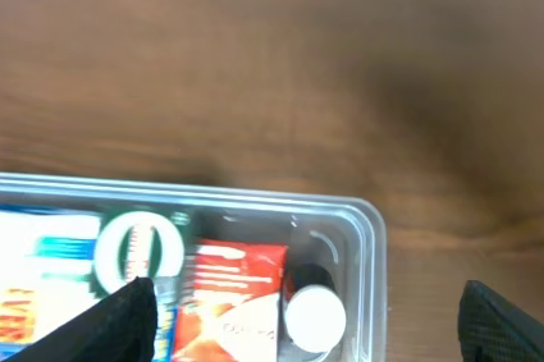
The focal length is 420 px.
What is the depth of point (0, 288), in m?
0.28
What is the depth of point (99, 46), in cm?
37.2
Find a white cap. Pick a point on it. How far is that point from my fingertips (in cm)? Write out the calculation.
Where the fingertips would meet: pixel (306, 313), depth: about 9.5 cm
White cap: pixel (315, 310), depth: about 21.3 cm
Ahead = object depth - fingertip depth = 21.3 - 9.5 = 11.8 cm
Right of the fingertips: about 0.4 cm
Down from the fingertips: about 4.2 cm
Total distance = sqrt(ahead^2 + right^2 + down^2) = sqrt(11.8^2 + 0.4^2 + 4.2^2) = 12.5 cm
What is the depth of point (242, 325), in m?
0.28
